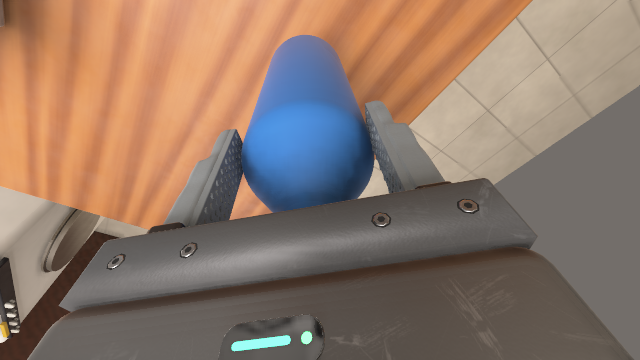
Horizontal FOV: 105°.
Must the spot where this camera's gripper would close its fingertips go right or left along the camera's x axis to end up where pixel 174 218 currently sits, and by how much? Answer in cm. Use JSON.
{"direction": "left", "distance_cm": 4.5}

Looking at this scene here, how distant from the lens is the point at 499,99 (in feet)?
4.374

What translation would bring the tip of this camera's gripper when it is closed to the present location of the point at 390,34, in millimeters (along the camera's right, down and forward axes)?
(103, -161, 174)

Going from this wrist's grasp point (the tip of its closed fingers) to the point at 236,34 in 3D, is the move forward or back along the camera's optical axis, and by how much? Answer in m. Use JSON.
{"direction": "forward", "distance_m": 0.165}

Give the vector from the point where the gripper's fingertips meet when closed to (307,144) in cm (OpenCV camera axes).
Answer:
(0.5, 1.3, -3.4)

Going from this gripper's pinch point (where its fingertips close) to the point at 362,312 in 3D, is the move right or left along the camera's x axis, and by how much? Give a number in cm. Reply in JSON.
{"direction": "right", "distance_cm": 1.8}

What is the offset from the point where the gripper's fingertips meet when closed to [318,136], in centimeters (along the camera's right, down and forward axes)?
(1.0, 0.9, -3.3)

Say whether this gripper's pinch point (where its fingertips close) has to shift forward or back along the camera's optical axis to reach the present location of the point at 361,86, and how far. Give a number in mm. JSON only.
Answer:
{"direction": "forward", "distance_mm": 217}

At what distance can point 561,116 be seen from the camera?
1.421 meters

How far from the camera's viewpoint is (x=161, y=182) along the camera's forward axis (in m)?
0.466

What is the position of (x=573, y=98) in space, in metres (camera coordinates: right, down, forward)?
(1.390, -0.447, 1.351)

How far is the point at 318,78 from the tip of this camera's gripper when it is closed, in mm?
34

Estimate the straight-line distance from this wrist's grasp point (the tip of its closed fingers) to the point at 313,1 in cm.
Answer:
23.6

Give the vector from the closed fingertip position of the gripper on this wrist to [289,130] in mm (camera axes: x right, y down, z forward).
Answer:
(-4, 6, -32)

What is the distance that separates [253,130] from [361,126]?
0.186 ft

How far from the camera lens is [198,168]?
0.388 ft

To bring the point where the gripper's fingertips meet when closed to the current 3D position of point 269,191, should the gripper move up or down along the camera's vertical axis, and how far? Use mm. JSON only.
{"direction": "down", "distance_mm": 36}

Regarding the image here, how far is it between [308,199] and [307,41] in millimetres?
179

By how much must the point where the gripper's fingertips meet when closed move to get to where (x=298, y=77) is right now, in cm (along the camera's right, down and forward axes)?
(-0.3, -3.3, 0.2)

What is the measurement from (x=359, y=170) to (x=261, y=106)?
0.067 meters
